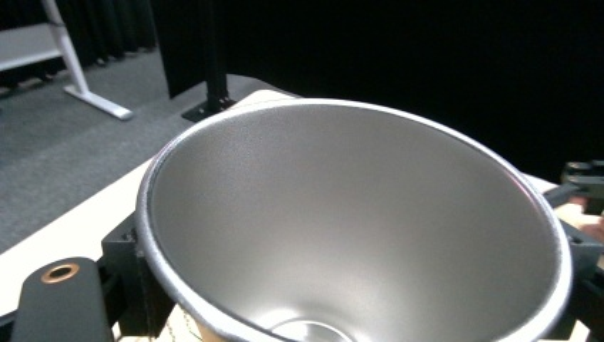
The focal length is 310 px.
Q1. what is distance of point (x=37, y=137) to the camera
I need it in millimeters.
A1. Approximately 1386 millimeters.

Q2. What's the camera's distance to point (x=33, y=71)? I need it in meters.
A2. Approximately 1.755 meters.

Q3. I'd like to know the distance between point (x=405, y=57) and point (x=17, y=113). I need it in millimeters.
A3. Approximately 1846 millimeters.

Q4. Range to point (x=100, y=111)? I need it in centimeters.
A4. Approximately 158.5 centimeters.

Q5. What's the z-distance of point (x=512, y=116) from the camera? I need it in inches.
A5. Approximately 21.5 inches.

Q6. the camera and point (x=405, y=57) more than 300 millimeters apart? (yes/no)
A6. Yes.

